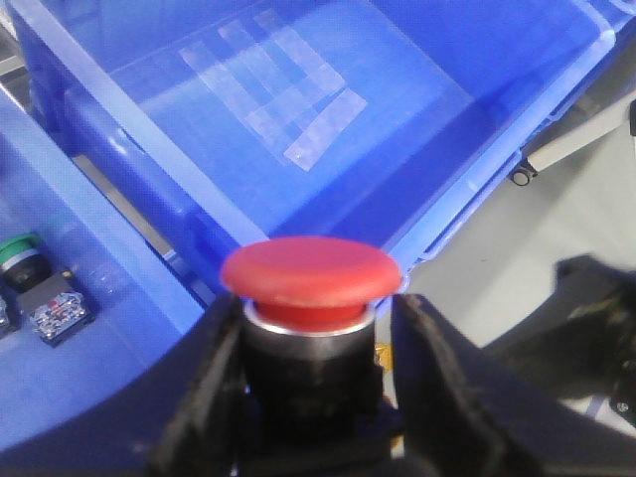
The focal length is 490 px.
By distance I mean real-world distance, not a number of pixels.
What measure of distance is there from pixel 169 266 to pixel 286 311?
183 millimetres

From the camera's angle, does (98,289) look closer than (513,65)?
Yes

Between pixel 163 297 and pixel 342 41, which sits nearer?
pixel 163 297

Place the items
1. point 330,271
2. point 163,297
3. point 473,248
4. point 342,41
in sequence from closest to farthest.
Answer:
1. point 330,271
2. point 163,297
3. point 342,41
4. point 473,248

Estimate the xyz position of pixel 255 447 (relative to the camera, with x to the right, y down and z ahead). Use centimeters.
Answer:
(-1.1, 4.1, 8.6)

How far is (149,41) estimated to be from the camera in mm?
471

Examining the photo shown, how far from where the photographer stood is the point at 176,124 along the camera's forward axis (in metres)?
0.466

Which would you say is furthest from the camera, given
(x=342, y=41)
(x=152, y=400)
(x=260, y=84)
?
(x=342, y=41)

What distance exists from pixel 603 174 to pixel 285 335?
1783 mm

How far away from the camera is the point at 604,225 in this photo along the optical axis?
4.888 feet

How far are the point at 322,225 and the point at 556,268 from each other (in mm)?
273

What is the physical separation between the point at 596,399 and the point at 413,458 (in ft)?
0.478

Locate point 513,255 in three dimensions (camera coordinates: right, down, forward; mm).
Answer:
(527, 107, 1329)

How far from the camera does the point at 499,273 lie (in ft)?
4.222

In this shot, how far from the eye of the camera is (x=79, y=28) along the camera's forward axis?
394mm

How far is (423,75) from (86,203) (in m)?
0.460

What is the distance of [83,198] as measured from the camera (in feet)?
0.805

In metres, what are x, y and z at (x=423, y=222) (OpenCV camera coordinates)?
(0.066, 0.004, 0.307)

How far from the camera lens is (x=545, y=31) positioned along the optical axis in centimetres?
50.6

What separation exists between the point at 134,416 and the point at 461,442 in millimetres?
44

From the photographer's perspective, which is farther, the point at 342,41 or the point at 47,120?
the point at 342,41

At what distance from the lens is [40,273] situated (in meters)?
0.348

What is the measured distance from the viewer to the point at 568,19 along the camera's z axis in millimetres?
484
